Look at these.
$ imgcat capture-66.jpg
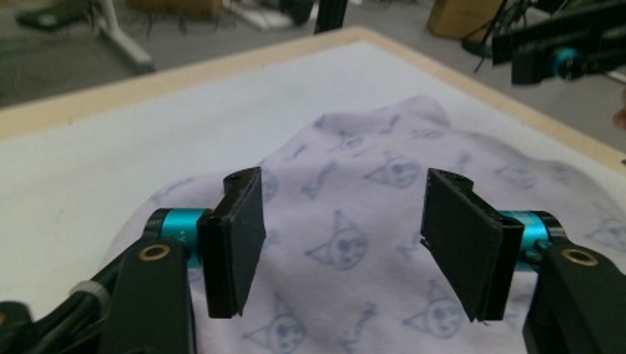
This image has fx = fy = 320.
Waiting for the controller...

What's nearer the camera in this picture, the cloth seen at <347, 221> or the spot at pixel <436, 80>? The cloth seen at <347, 221>.
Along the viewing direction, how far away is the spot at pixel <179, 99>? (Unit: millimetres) 305 mm.
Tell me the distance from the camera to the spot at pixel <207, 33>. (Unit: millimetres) 1882 mm.
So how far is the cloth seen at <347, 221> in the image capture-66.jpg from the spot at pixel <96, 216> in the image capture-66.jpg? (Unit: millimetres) 160 mm.
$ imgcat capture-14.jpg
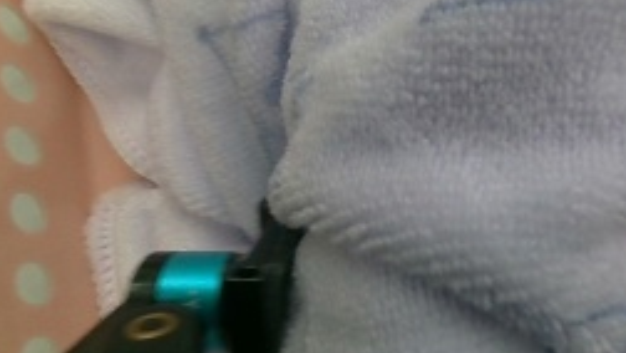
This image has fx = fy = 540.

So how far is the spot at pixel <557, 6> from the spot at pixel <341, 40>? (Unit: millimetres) 29 mm.
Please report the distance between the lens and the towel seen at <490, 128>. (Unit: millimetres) 66 mm.
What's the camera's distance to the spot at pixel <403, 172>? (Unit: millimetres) 68 mm.
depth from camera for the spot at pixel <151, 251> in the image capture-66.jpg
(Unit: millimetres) 67 mm.
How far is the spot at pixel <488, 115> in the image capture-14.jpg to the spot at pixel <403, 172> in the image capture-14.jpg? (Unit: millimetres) 13 mm.
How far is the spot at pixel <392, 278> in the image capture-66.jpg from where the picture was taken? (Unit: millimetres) 185 mm.
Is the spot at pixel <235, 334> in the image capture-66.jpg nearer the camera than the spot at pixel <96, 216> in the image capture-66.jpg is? Yes.
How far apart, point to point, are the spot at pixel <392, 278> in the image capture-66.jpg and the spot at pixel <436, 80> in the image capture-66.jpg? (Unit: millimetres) 338 mm.
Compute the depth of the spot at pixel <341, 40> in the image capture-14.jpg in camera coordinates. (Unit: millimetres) 75 mm.
